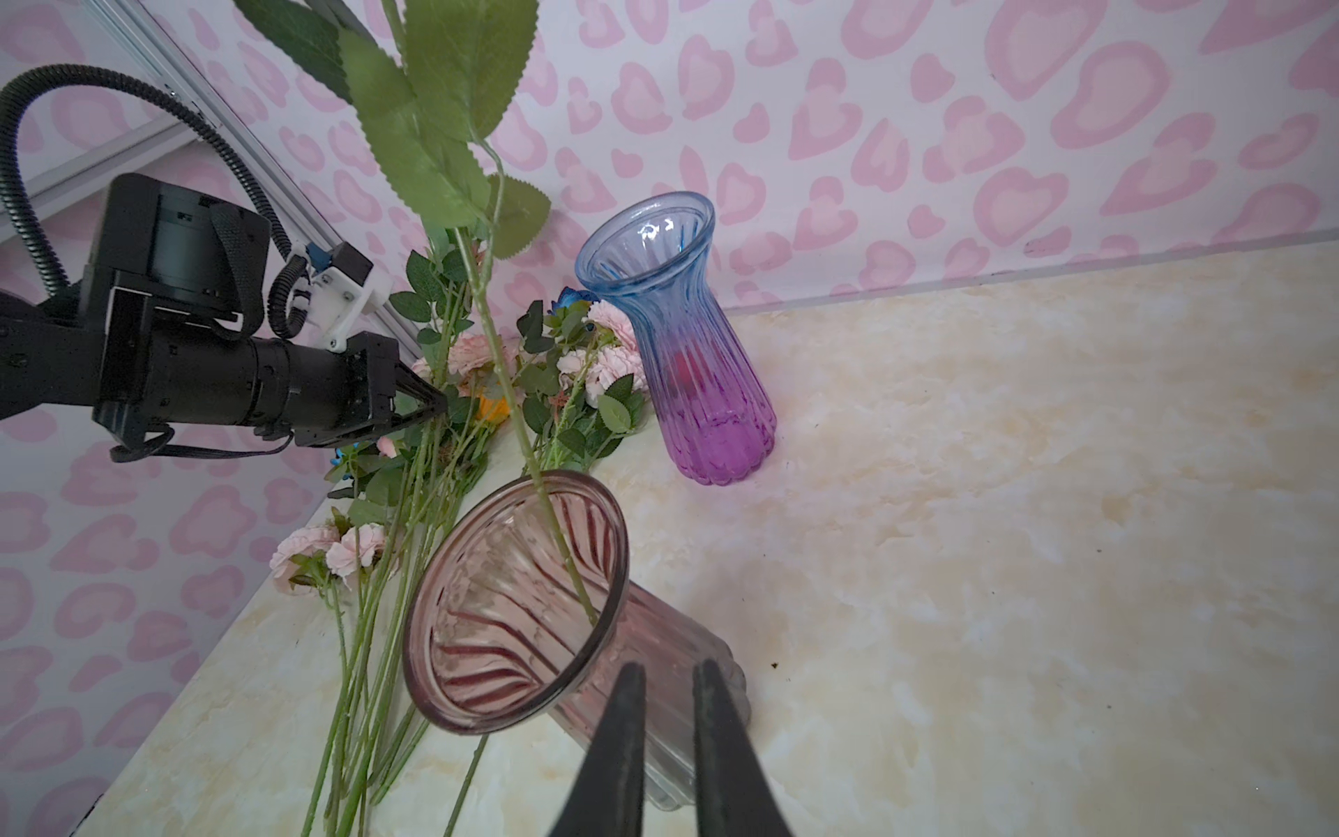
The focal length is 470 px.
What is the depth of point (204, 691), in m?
0.511
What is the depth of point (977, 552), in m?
0.326
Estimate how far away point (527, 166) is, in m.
0.565
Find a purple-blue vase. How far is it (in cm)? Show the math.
Position in the image: (722, 446)
Opposite edges: (634, 205), (717, 484)
Size in pixels = sqrt((717 - 634)^2 + (484 - 205)^2) = 291 px
Physical size: about 22.4 cm
Depth = focal length * physical size / size in pixels = 470 * 22.4 / 291 = 36.2 cm
